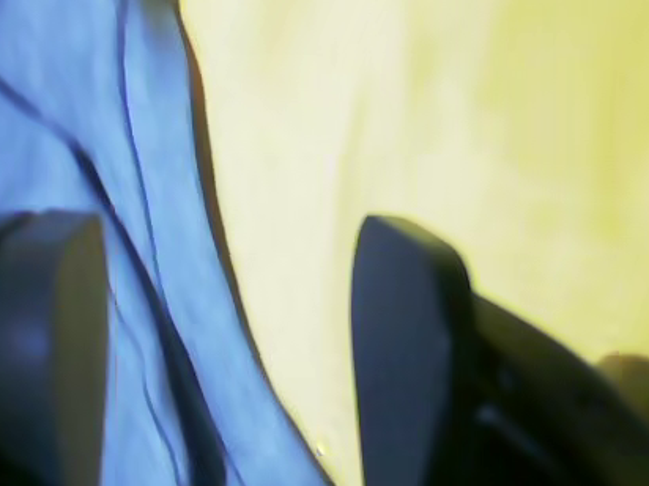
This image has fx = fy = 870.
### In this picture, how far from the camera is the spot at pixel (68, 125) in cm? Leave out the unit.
22.6

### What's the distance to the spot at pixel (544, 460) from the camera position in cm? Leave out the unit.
7.6

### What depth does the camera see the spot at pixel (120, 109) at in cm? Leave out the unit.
22.6

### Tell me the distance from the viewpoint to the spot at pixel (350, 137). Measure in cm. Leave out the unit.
23.5

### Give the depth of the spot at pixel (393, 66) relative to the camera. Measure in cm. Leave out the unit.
23.6

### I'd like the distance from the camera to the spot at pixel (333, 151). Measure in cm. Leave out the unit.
23.5

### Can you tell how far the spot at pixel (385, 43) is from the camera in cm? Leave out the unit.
23.7

